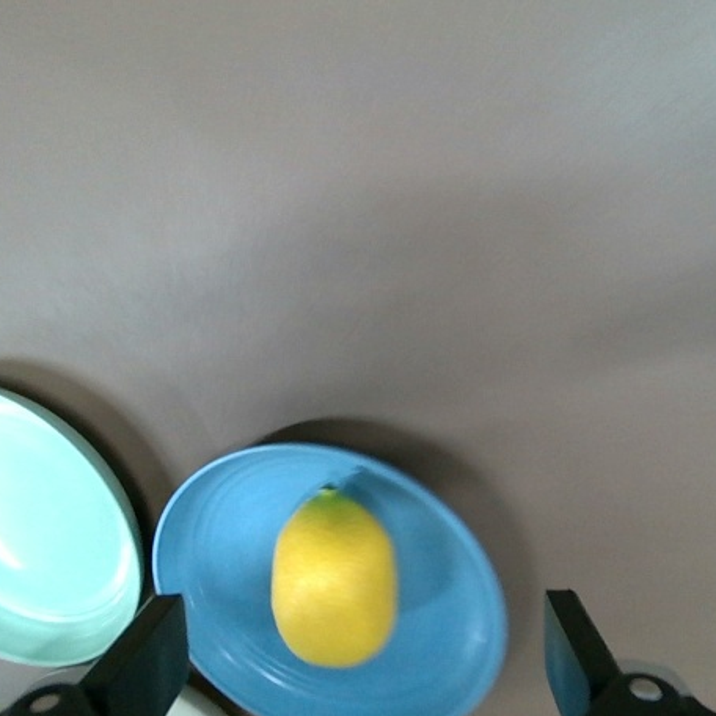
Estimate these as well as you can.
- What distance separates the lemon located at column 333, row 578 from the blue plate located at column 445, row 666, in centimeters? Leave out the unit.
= 10.3
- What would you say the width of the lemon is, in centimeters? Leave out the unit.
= 6.1
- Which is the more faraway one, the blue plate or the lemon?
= blue plate
